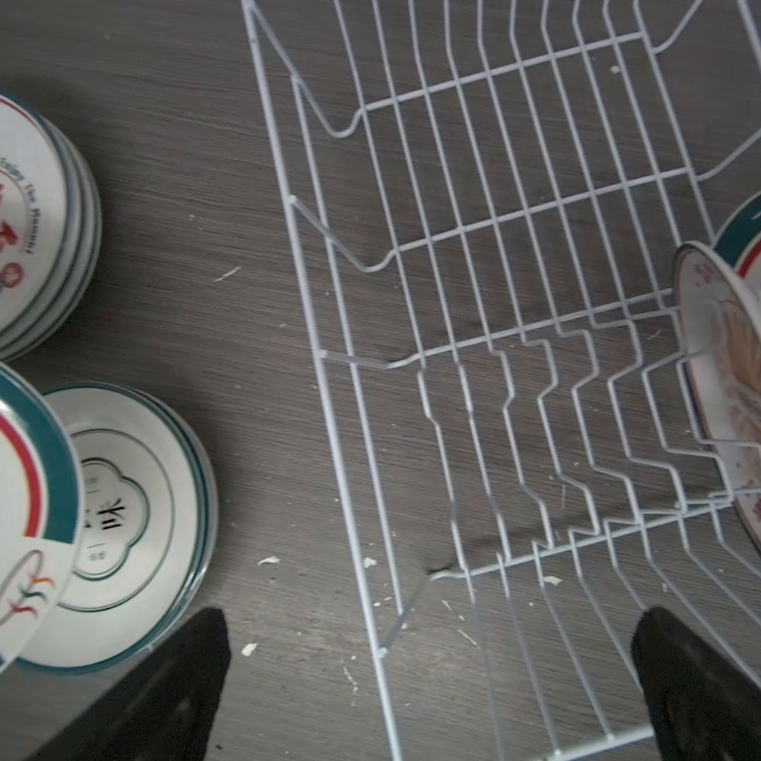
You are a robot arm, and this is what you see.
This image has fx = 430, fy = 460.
> What forward distance along the approach axis separates the fingertips from the dish rack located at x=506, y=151 (centimeters)? Roughly is fine. Just the number.
32
> Along the viewing direction, how far away is the white plate located at x=138, y=458 (centimeters)? Roughly is fine. Just the number.
30
> Left of the end effector or right of it, where's the white plate located at x=138, y=458?
left
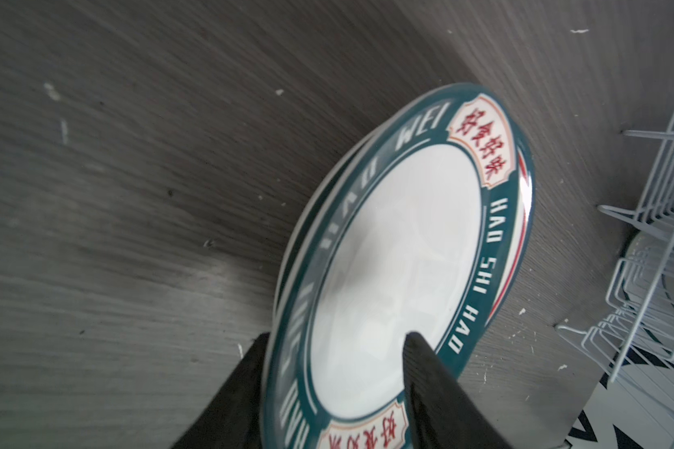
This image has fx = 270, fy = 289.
> What forward distance along the approach axis separates the fingertips from the lettered plate located at x=410, y=253 (centimeters)? Roughly is fine. Just the number.
6
> Left of the end effector or right of it, where's the lettered plate located at x=410, y=253?
right
